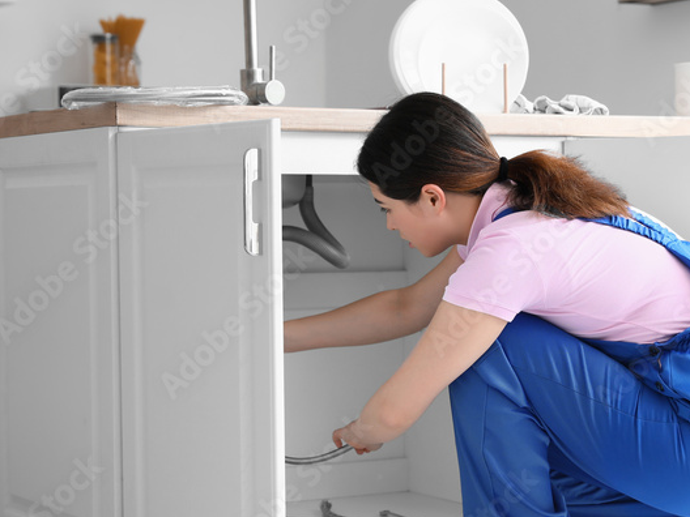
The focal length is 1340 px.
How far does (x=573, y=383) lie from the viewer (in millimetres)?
1908

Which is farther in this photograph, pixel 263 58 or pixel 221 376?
pixel 263 58

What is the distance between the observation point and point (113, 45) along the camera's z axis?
16.2ft

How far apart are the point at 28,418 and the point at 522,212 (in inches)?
35.9

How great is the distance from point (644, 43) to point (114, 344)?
2.56m

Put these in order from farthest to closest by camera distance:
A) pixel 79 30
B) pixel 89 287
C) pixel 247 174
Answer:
pixel 79 30 → pixel 89 287 → pixel 247 174

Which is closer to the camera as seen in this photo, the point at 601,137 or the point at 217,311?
the point at 217,311

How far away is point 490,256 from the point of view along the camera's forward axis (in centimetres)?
181

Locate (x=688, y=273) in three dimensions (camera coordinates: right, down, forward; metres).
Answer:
(0.50, 0.02, 1.96)

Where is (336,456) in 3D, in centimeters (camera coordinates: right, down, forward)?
(-2, 40, 268)

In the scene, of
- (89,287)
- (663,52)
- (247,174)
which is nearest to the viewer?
(247,174)

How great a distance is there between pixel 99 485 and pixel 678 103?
4.61 feet

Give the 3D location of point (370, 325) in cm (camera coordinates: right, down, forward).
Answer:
(4, 11, 218)

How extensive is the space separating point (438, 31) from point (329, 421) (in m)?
0.79

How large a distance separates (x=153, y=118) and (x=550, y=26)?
8.93 feet

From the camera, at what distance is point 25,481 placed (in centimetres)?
226

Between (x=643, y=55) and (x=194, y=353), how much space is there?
2.63m

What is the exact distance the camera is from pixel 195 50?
531 cm

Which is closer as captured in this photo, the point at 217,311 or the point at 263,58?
the point at 217,311

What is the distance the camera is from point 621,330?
1946 millimetres

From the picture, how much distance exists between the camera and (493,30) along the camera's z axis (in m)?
2.62

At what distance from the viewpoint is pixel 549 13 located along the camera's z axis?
14.6 ft

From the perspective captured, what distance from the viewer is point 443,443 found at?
8.78ft
